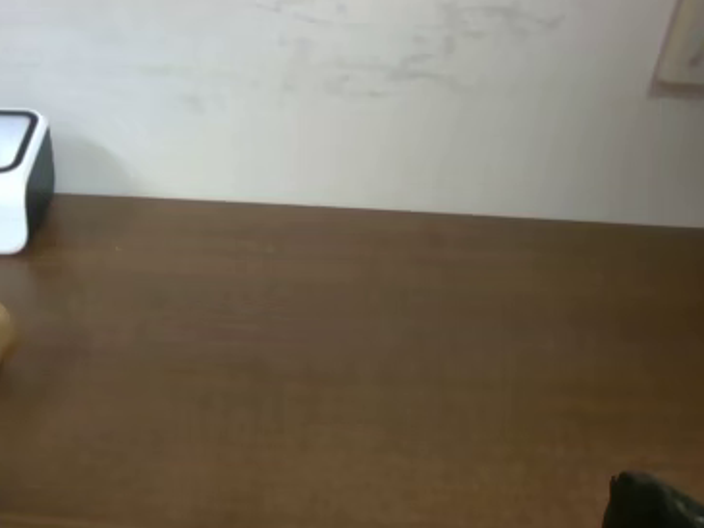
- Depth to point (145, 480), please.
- It's roughly 30.2 cm from the lens.
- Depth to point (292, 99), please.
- It's roughly 57.8 cm from the lens.
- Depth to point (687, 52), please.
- It's roughly 57.3 cm from the lens.
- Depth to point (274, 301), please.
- It's roughly 46.7 cm from the lens.
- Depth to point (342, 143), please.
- It's roughly 60.3 cm from the lens.
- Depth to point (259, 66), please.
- It's roughly 56.2 cm from the lens.
